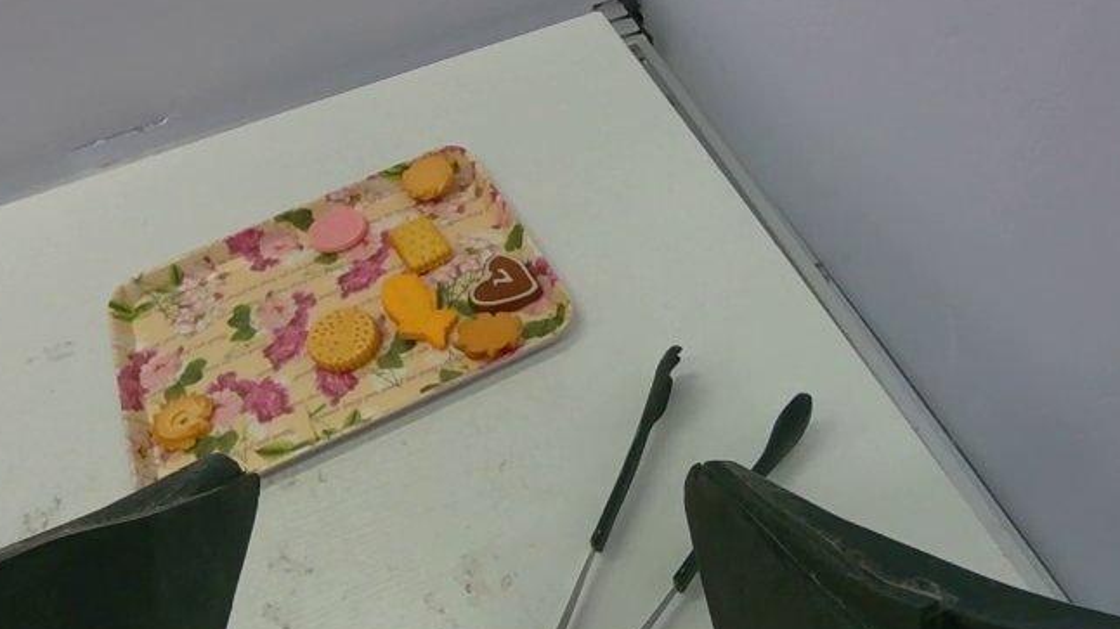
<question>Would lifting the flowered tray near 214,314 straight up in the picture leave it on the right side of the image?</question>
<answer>no</answer>
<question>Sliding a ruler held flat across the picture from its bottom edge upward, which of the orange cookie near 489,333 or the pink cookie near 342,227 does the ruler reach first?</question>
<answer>the orange cookie</answer>
